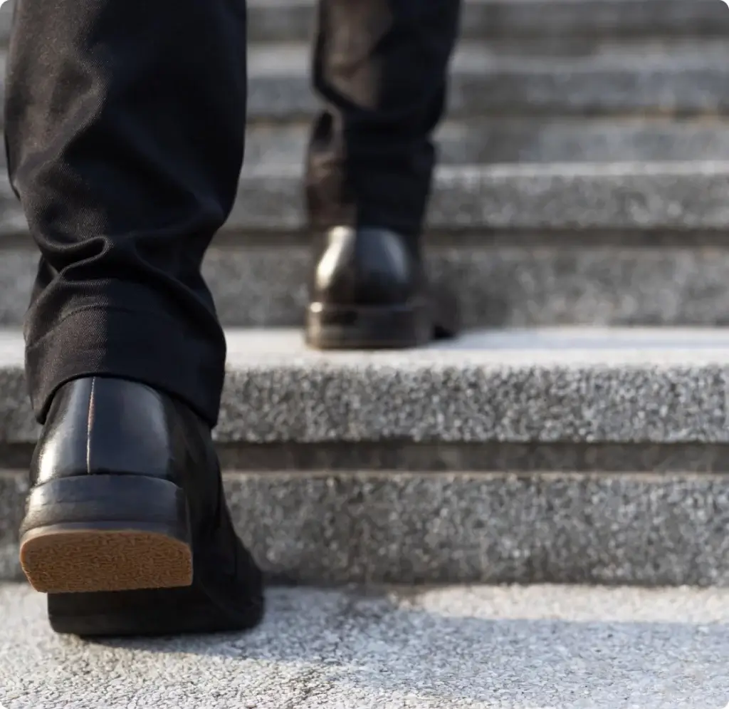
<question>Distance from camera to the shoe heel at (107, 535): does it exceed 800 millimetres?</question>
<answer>no</answer>
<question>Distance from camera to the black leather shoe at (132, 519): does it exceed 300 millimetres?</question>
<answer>yes</answer>
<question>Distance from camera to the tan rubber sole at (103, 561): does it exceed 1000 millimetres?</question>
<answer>no</answer>
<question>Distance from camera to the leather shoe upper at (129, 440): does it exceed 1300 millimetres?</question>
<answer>no</answer>
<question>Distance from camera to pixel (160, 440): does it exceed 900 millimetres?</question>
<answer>no</answer>
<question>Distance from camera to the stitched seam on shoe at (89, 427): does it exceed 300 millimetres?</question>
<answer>yes</answer>
